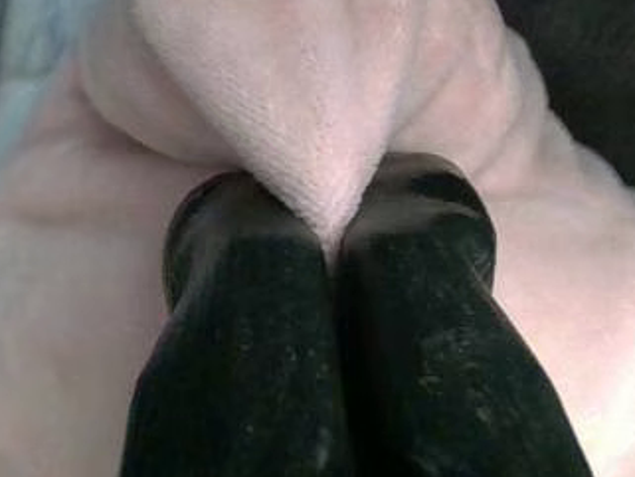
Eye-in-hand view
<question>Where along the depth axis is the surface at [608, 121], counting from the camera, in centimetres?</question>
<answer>The distance from the camera to the surface at [608, 121] is 18.9 cm.</answer>
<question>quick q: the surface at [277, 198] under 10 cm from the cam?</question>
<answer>yes</answer>
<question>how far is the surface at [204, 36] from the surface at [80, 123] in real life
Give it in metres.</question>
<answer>The estimated distance from the surface at [204, 36] to the surface at [80, 123] is 0.044 m.</answer>
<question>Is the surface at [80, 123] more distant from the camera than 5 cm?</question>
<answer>yes</answer>
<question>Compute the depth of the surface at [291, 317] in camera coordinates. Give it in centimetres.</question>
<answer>The depth of the surface at [291, 317] is 6.3 cm.</answer>
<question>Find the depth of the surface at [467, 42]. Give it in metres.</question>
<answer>From the lens, the surface at [467, 42] is about 0.102 m away.</answer>
